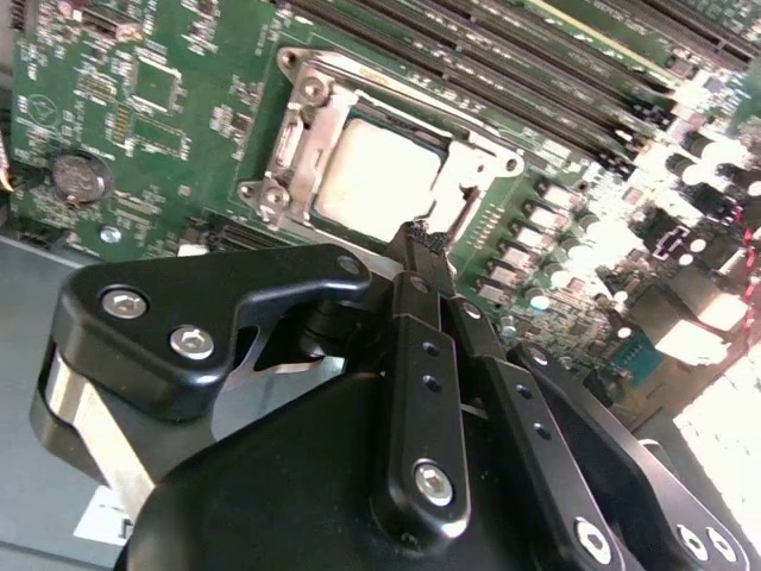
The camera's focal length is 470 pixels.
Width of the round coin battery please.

0.9 inches

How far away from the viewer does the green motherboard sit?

7.2 inches

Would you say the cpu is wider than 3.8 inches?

no

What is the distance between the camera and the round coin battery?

7.6 inches

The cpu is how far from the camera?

7.3 inches

